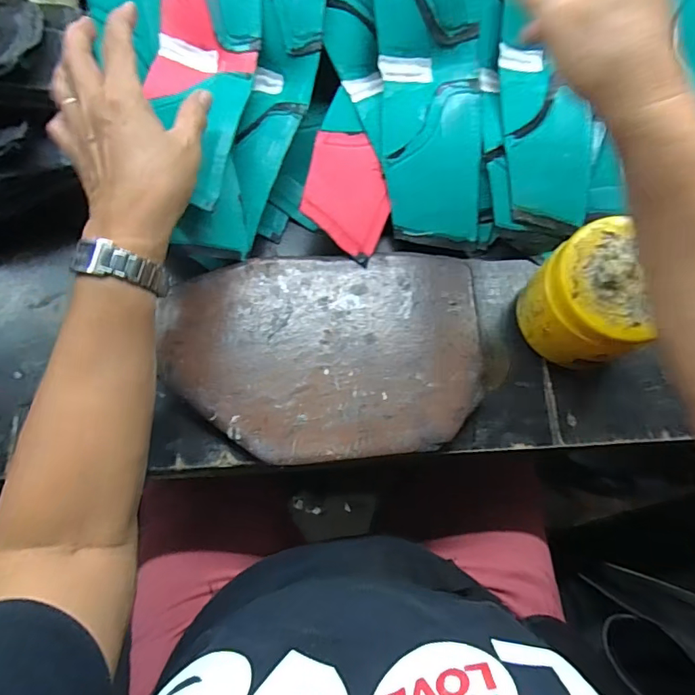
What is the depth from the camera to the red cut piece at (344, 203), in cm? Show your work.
Edge pixels: (361, 133), (360, 261)
True size across the line of sight ~ 11.0 cm
Size in the image = sqrt((361 - 360)**2 + (261 - 133)**2) = 128 px
Focal length ~ 480 px
Distance from the camera = focal length * true size / size in the image = 480 * 11.0 / 128 = 41.2 cm
